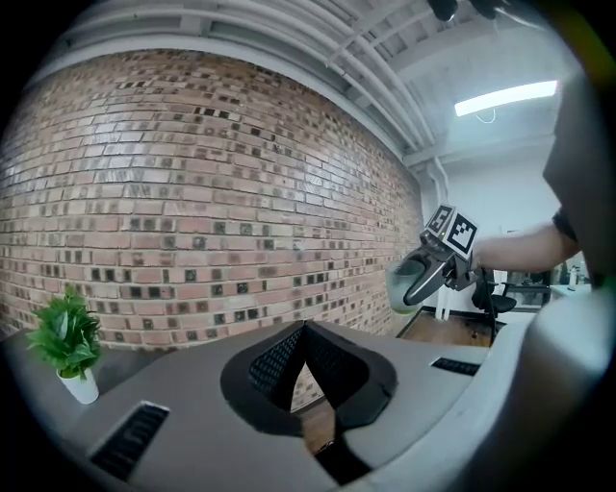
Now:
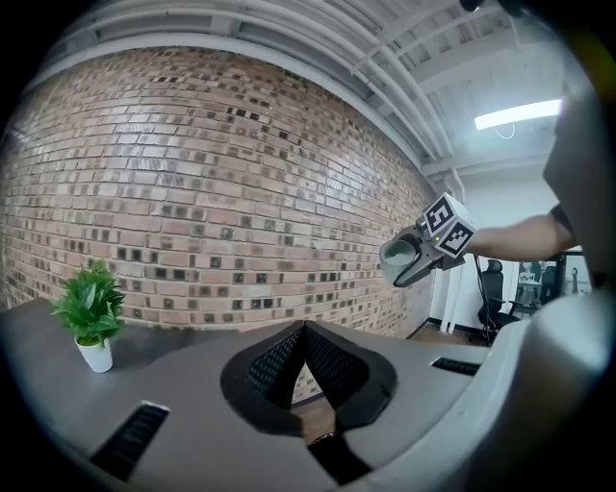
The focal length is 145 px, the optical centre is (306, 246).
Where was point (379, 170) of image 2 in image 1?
[360, 163]
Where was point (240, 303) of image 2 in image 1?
[222, 316]
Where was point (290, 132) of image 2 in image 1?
[263, 128]
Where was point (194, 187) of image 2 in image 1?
[162, 196]
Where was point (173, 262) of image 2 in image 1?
[147, 279]
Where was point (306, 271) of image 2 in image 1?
[291, 275]
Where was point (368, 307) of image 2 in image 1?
[360, 305]
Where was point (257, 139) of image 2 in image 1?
[227, 138]
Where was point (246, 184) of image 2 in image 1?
[217, 186]
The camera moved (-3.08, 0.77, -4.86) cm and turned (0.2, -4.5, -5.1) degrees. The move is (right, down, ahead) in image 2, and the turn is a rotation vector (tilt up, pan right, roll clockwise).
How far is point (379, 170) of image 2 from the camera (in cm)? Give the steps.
Same point in image 1: (360, 163)
Lens distortion: too large to triangulate
Estimated depth ≈ 105.2 cm
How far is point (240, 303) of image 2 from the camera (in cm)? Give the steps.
Same point in image 1: (222, 316)
Lens distortion: too large to triangulate
Estimated depth ≈ 56.4 cm
